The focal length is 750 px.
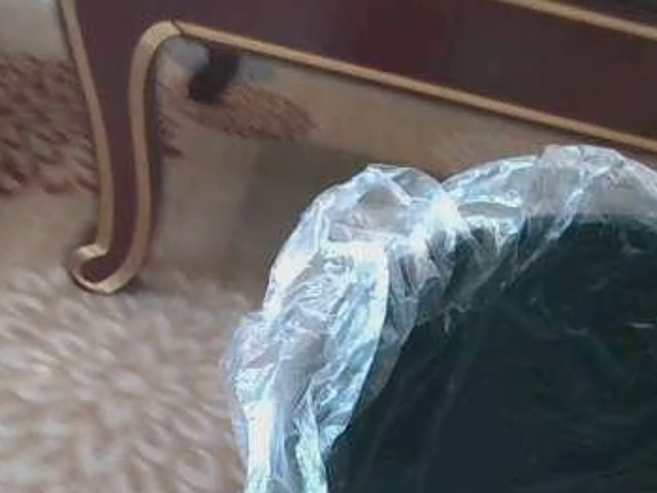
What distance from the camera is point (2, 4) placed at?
166.1cm

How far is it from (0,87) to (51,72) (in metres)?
0.139

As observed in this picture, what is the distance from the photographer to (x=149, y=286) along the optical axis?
882 mm

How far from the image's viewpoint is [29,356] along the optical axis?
0.717 meters

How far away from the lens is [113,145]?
0.760m

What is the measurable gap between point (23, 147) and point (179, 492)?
2.273ft

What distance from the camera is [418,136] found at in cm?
161.0

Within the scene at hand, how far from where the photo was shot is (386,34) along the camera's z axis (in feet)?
2.307

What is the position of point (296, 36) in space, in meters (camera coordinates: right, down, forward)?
(-0.031, -0.190, 0.705)

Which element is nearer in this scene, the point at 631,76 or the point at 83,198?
the point at 631,76

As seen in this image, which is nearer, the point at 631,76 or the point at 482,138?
the point at 631,76

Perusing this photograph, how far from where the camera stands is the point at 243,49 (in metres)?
0.709

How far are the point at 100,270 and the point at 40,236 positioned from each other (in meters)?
0.139

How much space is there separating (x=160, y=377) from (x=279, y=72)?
1132mm

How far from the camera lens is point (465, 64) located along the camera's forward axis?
71.6 cm

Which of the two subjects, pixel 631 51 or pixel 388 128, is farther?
pixel 388 128

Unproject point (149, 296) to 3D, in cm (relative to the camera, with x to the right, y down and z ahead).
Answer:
(-21.2, 5.9, 86.3)

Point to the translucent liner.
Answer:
(326, 349)
